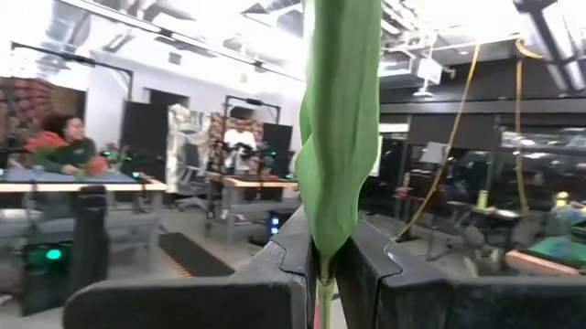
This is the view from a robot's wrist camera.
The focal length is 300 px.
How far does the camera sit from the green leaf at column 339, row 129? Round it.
Depth: 6 cm.
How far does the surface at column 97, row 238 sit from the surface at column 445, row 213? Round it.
~446 cm
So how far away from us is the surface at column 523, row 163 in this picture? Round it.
397 cm.
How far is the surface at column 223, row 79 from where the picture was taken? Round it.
It's roughly 430 cm from the lens.
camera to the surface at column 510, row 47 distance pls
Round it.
That's 395 cm.
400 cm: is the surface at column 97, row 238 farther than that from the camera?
no
